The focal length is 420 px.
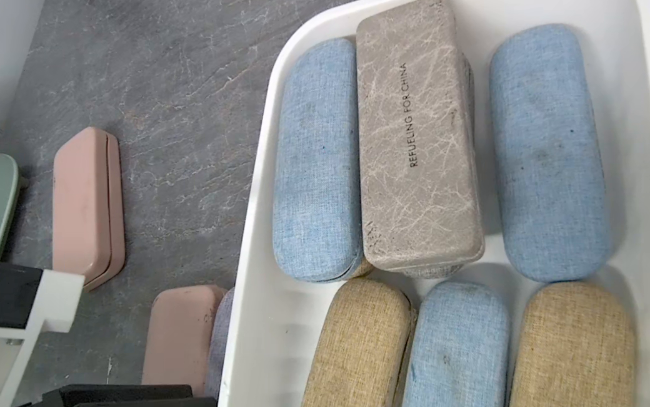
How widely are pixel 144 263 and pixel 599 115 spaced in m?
0.42

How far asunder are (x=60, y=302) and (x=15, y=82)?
24.39 inches

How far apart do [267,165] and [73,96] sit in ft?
1.40

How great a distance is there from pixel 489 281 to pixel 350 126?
5.21 inches

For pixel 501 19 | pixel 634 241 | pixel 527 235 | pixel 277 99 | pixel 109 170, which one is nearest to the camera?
pixel 634 241

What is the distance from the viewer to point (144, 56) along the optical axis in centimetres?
55.2

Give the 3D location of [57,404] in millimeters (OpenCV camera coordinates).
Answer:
(-145, 104, 259)

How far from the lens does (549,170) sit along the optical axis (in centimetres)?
23.2

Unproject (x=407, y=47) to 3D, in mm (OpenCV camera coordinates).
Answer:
(54, -93, 264)

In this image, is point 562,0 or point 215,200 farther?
point 215,200

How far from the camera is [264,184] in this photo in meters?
0.30

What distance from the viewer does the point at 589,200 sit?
0.22 metres

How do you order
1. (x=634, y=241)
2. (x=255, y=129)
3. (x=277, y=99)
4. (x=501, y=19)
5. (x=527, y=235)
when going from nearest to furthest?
(x=634, y=241) → (x=527, y=235) → (x=501, y=19) → (x=277, y=99) → (x=255, y=129)

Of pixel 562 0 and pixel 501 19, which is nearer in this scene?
pixel 562 0

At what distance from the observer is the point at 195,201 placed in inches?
17.23

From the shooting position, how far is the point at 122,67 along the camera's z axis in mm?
568

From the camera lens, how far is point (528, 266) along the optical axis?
0.766ft

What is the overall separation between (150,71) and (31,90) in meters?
0.24

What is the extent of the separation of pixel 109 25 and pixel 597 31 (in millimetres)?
595

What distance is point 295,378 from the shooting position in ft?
1.02

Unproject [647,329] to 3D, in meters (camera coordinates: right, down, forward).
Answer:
(0.162, 0.059, 0.188)

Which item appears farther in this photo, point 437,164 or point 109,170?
point 109,170

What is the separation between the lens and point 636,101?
199mm
